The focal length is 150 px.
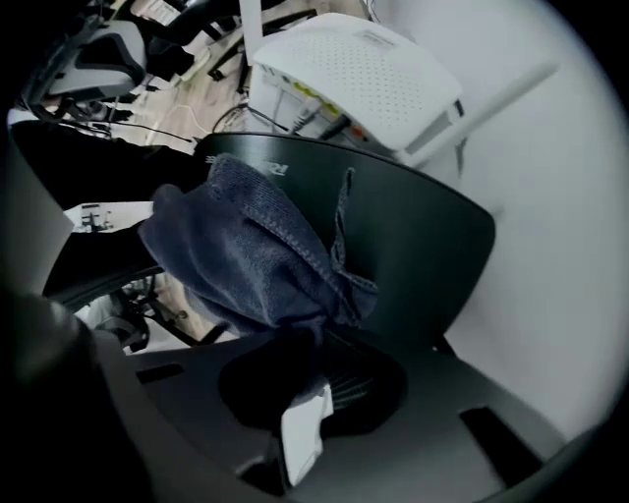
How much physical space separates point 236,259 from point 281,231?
0.133 ft

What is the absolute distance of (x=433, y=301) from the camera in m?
0.09

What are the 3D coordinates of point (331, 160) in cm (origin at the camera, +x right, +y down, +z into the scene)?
(0.9, -5.4, 8.1)

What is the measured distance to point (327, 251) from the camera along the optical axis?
0.10 m

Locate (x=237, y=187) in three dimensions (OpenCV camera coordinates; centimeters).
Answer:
(-5.2, -4.2, 8.8)

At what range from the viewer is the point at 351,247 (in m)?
0.09

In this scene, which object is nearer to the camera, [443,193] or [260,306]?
[443,193]

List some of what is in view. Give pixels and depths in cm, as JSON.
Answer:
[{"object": "dark blue cloth", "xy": [247, 255], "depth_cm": 9.8}, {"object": "black router", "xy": [413, 226], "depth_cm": 8.4}]

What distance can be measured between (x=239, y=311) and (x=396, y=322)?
125 millimetres

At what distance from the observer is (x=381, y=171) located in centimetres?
7.8

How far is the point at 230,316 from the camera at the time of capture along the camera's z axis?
11.1 centimetres

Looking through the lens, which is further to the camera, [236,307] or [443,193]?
[236,307]

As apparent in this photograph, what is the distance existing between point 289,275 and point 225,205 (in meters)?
0.07

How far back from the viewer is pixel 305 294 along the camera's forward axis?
0.10 metres

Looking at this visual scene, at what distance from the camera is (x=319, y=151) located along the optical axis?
0.08m

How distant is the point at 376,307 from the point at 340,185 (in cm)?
8.7

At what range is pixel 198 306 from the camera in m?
0.11
